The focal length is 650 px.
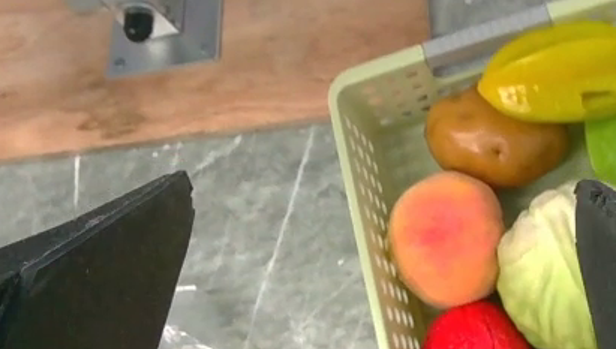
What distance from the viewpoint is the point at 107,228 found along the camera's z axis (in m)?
0.116

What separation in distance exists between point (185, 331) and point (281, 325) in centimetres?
7.1

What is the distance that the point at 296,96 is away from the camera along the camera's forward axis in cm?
49.4

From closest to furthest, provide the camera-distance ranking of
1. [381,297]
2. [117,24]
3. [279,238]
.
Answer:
[381,297]
[279,238]
[117,24]

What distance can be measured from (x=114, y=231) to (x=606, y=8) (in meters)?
0.340

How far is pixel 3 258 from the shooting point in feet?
0.337

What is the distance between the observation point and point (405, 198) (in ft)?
1.258

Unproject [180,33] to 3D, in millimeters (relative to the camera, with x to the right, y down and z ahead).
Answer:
(-103, -116, 543)

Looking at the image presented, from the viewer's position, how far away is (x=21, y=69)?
592 millimetres

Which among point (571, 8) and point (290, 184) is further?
point (290, 184)

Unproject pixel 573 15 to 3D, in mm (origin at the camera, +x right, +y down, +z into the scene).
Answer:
(158, -94, 365)

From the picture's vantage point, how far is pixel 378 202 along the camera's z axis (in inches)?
16.05

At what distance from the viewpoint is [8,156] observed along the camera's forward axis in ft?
1.867

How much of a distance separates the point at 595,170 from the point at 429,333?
0.138 m

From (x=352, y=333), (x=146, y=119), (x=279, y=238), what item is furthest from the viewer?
(x=146, y=119)

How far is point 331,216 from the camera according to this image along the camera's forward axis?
0.467 meters

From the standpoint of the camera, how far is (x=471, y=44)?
14.91 inches

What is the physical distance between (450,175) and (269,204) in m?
0.154

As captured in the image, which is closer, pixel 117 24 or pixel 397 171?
pixel 397 171

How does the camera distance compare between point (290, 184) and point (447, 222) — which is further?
point (290, 184)

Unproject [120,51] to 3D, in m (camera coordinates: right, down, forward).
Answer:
(-0.153, -0.103, 0.559)

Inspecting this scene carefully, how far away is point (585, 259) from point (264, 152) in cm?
38.2

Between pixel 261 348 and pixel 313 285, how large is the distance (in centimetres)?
5.3
